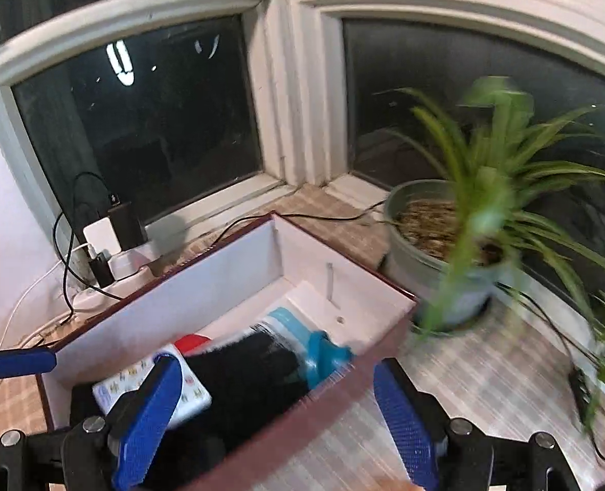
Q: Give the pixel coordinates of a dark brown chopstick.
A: I can't tell, because I don't see any dark brown chopstick.
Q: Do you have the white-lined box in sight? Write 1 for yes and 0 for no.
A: 1
